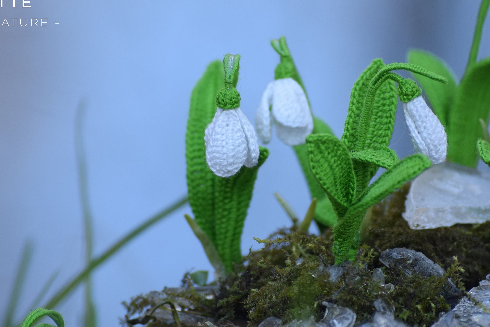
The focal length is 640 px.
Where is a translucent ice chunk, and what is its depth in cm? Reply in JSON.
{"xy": [455, 198], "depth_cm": 23.4}
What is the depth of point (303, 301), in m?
0.191
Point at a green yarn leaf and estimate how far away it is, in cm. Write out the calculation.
Pixel: (196, 147)
Edges: (211, 62), (211, 240)
Size in pixels = 240 - 62 = 178 px
Physical size ≈ 6.7 cm
Distance = focal length × physical size / size in pixels = 640 × 6.7 / 178 = 24.1 cm
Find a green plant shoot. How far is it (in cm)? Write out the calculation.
Pixel: (365, 150)
Edges: (334, 260), (394, 64)
Size in pixels = √((394 - 334)² + (260 - 64)²) = 205 px
Physical size ≈ 6.4 cm
Distance = focal length × physical size / size in pixels = 640 × 6.4 / 205 = 20.0 cm
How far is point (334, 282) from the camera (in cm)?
19.5
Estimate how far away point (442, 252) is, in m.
0.228
